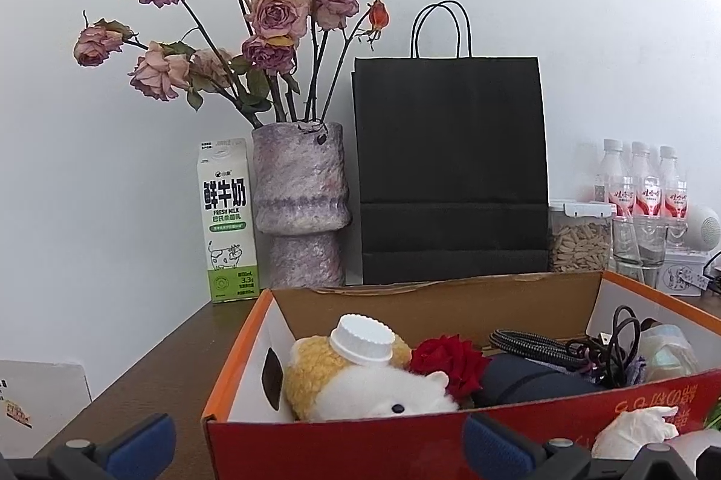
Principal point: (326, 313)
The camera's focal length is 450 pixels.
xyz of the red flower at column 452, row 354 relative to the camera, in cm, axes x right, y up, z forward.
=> (8.5, -3.2, 28.1)
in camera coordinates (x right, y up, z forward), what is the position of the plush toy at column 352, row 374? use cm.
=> (1.9, -4.0, 26.1)
